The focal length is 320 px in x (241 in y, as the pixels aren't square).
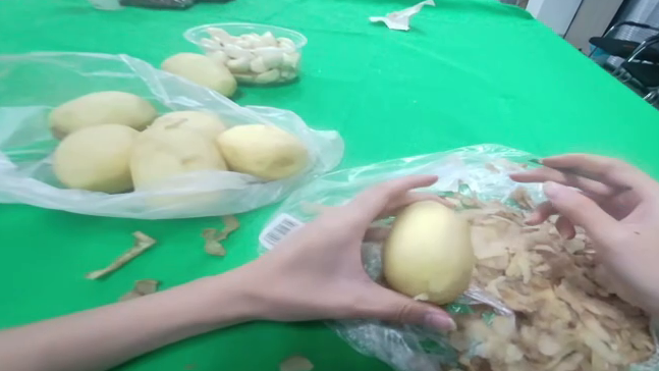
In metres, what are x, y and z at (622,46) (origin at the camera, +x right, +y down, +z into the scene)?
(2.004, -1.320, 1.789)

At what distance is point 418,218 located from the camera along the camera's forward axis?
0.180m

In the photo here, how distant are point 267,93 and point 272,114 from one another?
180mm

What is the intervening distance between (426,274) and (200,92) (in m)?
0.311

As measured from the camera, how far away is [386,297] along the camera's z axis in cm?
16.0

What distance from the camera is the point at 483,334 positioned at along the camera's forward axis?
0.554 feet

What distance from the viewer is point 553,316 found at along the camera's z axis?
168 millimetres

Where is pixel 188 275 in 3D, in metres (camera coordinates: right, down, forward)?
(-0.083, 0.076, 0.236)

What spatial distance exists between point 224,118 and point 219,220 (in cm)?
13.2

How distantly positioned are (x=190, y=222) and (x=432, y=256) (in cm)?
19.1

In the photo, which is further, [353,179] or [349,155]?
[349,155]

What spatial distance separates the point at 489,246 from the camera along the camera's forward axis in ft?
0.694

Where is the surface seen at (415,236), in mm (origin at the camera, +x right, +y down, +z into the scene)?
(45, 37, 168)

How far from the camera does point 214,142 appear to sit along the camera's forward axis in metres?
0.298

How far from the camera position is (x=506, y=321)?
175 millimetres

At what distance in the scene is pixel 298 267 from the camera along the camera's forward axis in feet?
0.569

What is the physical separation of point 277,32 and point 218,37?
77mm

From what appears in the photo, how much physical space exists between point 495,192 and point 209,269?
0.773 feet

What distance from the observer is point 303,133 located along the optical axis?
1.036 ft

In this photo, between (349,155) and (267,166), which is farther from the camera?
(349,155)
